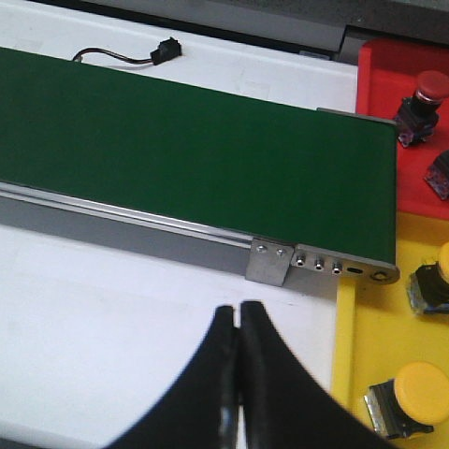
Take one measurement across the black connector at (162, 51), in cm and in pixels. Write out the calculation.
True size: about 3.9 cm
Edges: (151, 57), (180, 44)
Apparent size = sqrt((180 - 151)^2 + (57 - 44)^2) = 32 px
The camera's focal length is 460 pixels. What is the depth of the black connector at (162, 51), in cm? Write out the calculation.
Depth = focal length * true size / apparent size = 460 * 3.9 / 32 = 56.1 cm
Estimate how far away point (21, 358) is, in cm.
35.6
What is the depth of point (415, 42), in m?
0.546
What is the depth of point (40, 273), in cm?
39.7
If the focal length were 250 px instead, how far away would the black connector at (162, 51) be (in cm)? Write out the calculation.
Depth = focal length * true size / apparent size = 250 * 3.9 / 32 = 30.5 cm
